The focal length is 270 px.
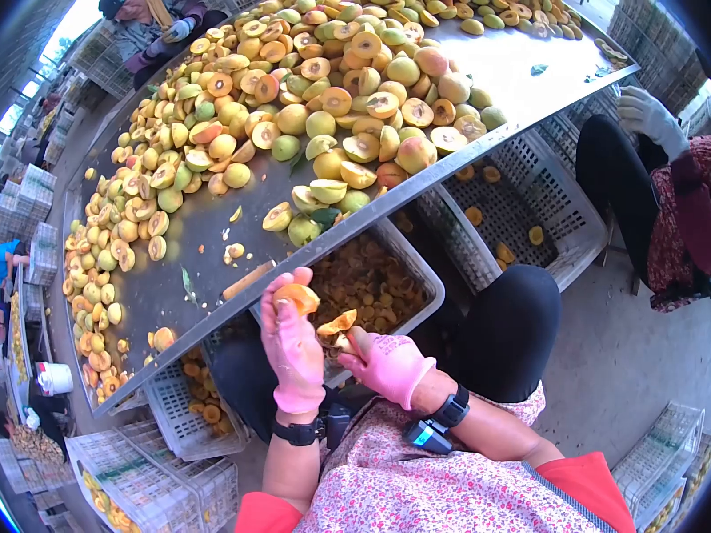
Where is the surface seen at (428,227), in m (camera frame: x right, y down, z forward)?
(0.223, -0.120, 0.810)

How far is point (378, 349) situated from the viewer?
0.346 metres

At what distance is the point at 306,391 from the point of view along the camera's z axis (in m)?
0.309

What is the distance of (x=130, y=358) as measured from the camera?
0.496 meters

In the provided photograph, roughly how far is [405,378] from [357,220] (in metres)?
0.227

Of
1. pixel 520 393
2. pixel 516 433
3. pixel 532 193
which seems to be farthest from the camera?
pixel 532 193

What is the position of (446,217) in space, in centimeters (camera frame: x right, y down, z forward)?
(23.3, -12.5, 66.5)

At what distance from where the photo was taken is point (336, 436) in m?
0.335

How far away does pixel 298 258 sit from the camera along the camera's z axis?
398 millimetres

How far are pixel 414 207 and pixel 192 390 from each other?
3.247 ft

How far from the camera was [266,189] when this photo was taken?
19.53 inches

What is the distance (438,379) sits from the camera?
324mm

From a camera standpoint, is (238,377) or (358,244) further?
(358,244)

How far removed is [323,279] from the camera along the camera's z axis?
2.641 ft

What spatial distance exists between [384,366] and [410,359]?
0.119 feet

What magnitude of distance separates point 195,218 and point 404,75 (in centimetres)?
52.1

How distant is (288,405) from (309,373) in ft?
0.164

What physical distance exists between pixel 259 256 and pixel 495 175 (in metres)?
0.739

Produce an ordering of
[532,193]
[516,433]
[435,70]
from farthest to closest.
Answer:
1. [532,193]
2. [435,70]
3. [516,433]

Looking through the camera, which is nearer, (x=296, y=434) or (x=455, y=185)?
(x=296, y=434)

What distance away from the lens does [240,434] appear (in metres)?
0.536

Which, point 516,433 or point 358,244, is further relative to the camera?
point 358,244

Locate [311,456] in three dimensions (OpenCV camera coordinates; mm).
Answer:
(-61, 269, 317)
